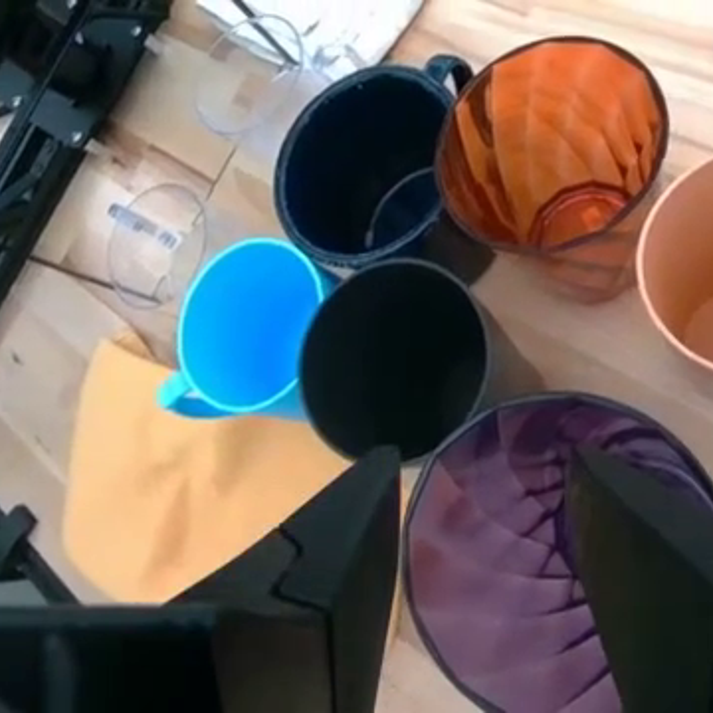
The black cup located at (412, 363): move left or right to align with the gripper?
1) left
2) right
2) right
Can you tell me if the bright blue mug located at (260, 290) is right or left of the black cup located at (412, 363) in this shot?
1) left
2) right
1) left
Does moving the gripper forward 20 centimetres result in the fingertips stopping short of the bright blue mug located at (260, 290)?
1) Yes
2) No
1) Yes
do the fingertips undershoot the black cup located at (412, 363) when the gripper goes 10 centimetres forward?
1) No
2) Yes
2) Yes
